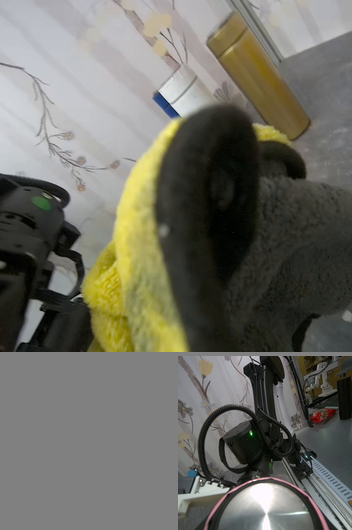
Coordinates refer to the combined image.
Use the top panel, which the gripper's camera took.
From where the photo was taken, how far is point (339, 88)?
1.299 ft

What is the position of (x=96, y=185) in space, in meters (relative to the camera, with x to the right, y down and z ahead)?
(-0.208, 0.023, 0.634)

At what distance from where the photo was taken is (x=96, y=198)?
639mm

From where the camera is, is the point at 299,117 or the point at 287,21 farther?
the point at 287,21

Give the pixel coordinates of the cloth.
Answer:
(126, 262)

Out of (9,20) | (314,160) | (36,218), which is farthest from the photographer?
(9,20)

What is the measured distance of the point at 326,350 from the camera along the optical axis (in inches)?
7.83

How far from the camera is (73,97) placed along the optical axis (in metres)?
0.588

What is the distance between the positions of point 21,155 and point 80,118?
15.8 centimetres

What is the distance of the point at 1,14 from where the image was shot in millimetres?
523

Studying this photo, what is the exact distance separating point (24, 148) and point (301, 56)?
28.65 inches

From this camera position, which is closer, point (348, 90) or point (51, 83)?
point (348, 90)

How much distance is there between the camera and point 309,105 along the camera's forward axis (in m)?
0.432

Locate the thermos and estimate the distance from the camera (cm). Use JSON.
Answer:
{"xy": [261, 78], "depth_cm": 35.3}

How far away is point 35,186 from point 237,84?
12.19 inches

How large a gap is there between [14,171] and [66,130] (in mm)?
149

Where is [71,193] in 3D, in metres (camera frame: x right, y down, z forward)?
(-0.266, 0.041, 0.620)

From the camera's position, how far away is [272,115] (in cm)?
38.6

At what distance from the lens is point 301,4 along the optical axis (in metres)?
0.564
